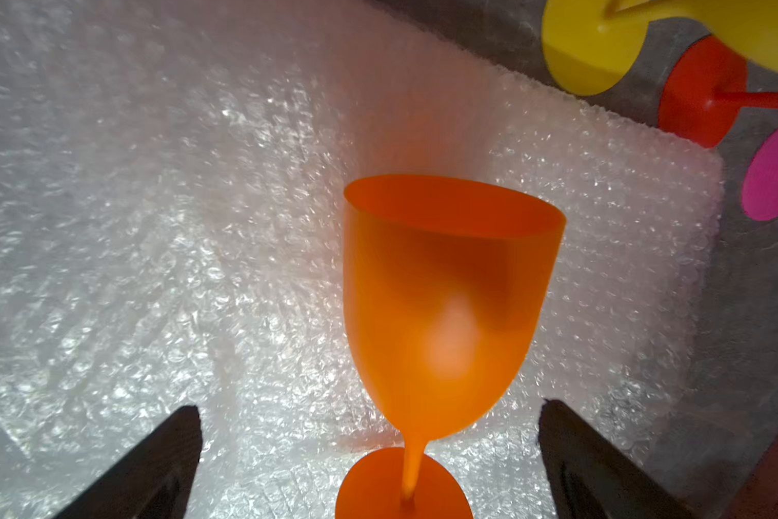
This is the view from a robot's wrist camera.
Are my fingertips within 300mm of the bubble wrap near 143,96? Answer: yes
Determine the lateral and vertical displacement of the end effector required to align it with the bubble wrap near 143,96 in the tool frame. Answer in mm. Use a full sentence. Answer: It's 87mm to the left and 69mm up in the gripper's frame.
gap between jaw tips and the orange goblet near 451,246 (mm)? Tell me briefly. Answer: 51mm in a straight line.
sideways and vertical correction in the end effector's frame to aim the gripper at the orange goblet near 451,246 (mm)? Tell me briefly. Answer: Go 24mm to the right and 36mm up.
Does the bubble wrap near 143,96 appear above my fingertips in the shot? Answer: Yes.
